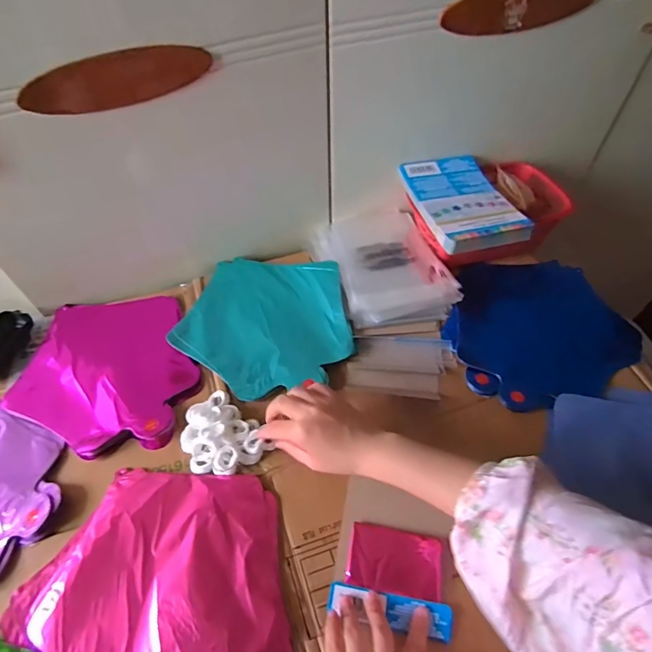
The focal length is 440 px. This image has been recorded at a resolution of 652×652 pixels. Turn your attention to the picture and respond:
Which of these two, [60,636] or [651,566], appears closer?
[651,566]

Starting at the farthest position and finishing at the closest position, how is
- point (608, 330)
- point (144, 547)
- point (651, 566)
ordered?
point (608, 330), point (144, 547), point (651, 566)

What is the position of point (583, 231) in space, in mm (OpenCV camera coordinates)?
(767, -275, 1367)

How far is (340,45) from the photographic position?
78.5cm

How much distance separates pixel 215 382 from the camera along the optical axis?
0.559 metres

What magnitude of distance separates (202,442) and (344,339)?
0.724 feet

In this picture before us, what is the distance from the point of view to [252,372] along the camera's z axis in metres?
0.554

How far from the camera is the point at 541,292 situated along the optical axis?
0.642m

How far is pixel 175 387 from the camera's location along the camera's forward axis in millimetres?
551

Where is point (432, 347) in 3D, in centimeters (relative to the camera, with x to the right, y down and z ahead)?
(13.9, 3.0, 58.3)

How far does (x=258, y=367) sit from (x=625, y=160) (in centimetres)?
106.9

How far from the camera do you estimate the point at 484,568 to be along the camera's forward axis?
0.363 meters

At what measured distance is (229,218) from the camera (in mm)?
704

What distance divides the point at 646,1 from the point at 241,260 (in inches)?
25.24

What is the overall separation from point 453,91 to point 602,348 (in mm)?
512

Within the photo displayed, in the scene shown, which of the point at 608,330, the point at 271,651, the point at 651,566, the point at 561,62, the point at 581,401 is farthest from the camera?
the point at 561,62

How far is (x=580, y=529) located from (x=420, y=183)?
1.616 ft

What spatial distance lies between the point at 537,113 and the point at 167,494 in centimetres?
82.3

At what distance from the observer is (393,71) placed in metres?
0.804

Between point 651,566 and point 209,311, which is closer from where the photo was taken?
point 651,566

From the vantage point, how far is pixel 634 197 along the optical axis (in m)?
1.161

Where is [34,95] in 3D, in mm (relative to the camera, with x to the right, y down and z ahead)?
(-294, -229, 448)

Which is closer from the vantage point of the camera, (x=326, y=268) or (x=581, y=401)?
(x=581, y=401)
